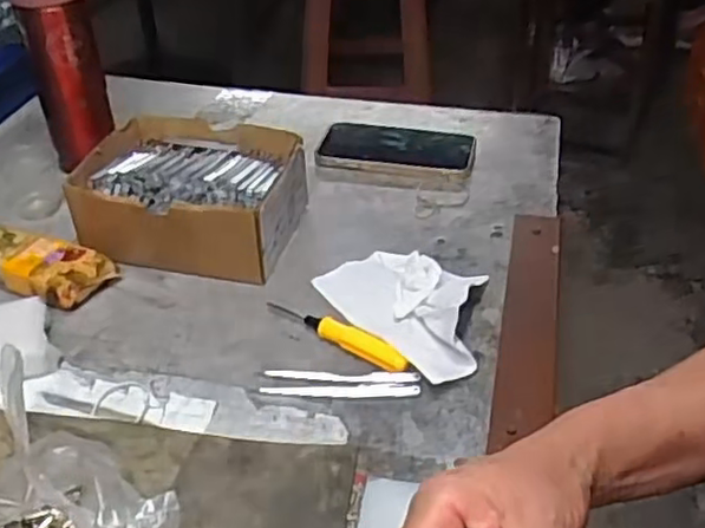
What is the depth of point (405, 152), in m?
0.751
